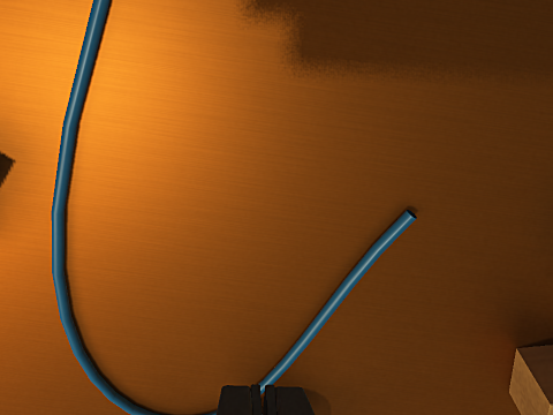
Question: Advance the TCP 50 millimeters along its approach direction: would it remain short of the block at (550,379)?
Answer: Yep.

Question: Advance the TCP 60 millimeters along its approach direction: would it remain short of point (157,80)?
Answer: Yep.

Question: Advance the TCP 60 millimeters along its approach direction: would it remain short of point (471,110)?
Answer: Yep.

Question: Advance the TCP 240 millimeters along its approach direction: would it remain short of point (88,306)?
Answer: Nope.

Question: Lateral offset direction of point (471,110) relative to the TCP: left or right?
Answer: Right.

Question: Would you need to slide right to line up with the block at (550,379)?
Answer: Yep.

